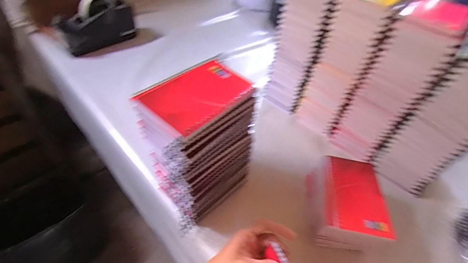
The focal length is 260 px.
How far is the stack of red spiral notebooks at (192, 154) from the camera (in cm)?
38.0
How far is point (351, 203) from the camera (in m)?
0.380
